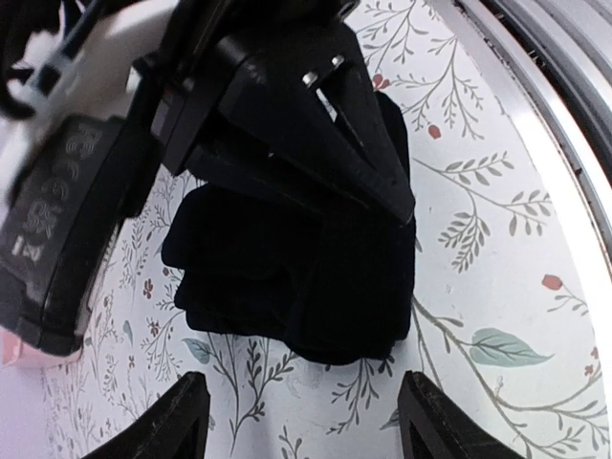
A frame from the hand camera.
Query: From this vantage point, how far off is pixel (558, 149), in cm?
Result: About 11.4cm.
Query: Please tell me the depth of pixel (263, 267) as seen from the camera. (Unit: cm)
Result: About 15.5cm.
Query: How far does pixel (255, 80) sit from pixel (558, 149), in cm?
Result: About 13.3cm.
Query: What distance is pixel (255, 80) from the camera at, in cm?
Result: About 7.7cm.
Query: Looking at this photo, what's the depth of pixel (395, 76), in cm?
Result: About 16.6cm.
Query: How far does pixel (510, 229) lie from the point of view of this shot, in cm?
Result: About 11.4cm.
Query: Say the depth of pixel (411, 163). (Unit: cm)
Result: About 14.8cm.
